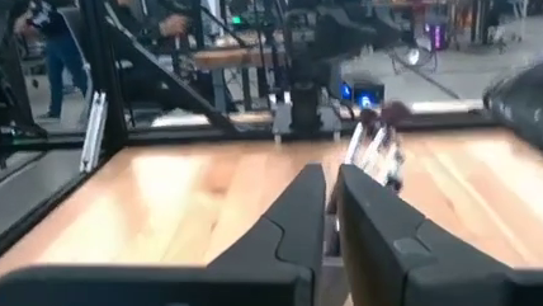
[request] Tell me if the spot at pixel (37, 213) is beyond 30 cm from the camera.
A) No
B) Yes
[reply] B)
[request] How much farther from the camera is the spot at pixel (495, 179) than the spot at pixel (314, 208)?
A) 46 cm
B) 24 cm
[reply] A)
[request] Range to the spot at pixel (457, 205)?
A) 50 cm
B) 389 cm
C) 99 cm
D) 196 cm
[reply] A)
[request] Which is at a greater distance from the camera, the spot at pixel (246, 170) or the spot at pixel (393, 41)?
A) the spot at pixel (246, 170)
B) the spot at pixel (393, 41)
[reply] A)
[request] Quick one: depth of the spot at pixel (277, 147)?
A) 71 cm
B) 43 cm
C) 117 cm
[reply] A)
[request] Tell me the distance between the spot at pixel (37, 213) and the spot at pixel (393, 41).
A) 87 cm
B) 50 cm
[reply] B)
